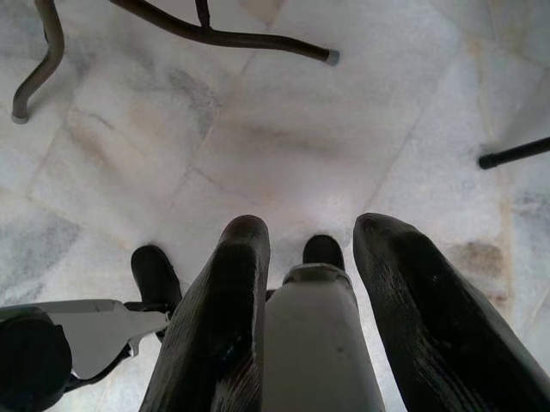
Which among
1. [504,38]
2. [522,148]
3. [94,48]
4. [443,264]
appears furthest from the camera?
[94,48]

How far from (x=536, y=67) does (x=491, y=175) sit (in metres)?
0.21

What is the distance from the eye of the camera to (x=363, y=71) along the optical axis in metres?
0.63

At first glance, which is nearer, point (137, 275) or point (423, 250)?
point (423, 250)

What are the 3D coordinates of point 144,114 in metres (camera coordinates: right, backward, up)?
(-0.252, -0.670, 0.173)

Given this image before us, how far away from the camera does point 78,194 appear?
2.211ft

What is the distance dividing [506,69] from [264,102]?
0.44 meters

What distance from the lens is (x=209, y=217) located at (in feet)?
2.12

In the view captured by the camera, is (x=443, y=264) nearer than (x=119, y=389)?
Yes

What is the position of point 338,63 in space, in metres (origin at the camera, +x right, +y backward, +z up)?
(0.117, -0.638, 0.260)

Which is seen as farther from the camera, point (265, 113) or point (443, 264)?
point (265, 113)

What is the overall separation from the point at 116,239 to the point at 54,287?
156 mm

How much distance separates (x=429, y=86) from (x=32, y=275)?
0.83 meters

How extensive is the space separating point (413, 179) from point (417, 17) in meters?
0.30

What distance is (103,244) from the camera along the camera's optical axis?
66.3 cm

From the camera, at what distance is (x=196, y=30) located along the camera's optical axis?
19.70 inches

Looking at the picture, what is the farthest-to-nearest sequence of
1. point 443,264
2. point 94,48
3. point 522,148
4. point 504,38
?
point 94,48
point 504,38
point 522,148
point 443,264

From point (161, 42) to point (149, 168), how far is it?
0.25m

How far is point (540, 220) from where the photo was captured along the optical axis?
596mm

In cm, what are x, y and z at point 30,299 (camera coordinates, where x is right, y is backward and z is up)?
(-47.5, -67.1, -18.7)

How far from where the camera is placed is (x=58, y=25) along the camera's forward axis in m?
0.48

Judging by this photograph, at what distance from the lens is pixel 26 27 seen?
71.1cm

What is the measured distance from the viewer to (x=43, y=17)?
17.90 inches
